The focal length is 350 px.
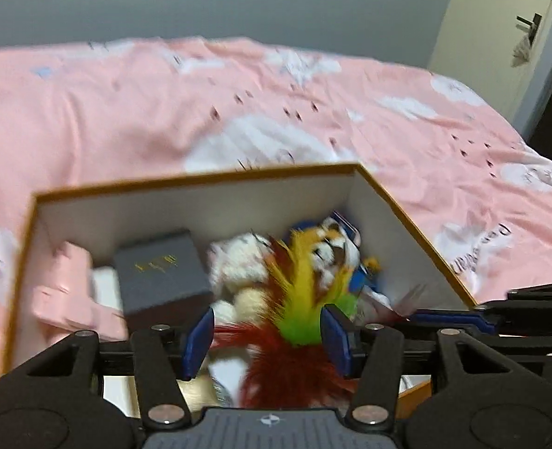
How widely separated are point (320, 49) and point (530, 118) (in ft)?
4.551

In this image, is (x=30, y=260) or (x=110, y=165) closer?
(x=30, y=260)

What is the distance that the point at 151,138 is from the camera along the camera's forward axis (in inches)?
14.86

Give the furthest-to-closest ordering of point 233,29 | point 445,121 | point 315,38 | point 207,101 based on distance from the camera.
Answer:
point 315,38 > point 233,29 > point 445,121 > point 207,101

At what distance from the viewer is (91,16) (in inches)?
54.94

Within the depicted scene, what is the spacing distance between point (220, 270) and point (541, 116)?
223.0 cm

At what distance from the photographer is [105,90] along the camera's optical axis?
1.311ft

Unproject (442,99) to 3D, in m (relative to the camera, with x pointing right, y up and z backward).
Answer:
(0.475, 0.357, -0.867)

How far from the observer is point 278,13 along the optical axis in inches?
68.75

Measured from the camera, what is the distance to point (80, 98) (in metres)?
0.375

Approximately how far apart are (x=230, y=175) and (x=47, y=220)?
0.535ft

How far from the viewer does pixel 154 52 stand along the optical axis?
0.619 meters

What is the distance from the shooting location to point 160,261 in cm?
27.7

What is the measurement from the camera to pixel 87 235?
0.888ft

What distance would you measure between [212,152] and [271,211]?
0.450ft

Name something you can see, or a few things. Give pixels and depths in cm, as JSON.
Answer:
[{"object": "pink holder", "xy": [67, 291], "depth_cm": 22.0}, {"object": "grey case", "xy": [160, 270], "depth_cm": 27.1}, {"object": "box", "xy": [193, 181], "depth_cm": 27.9}, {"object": "pink bed", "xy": [128, 105], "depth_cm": 38.4}, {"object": "feather toy", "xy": [295, 329], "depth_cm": 21.9}]

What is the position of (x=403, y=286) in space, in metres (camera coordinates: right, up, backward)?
(0.111, -0.053, -0.283)

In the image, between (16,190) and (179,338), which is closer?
(179,338)
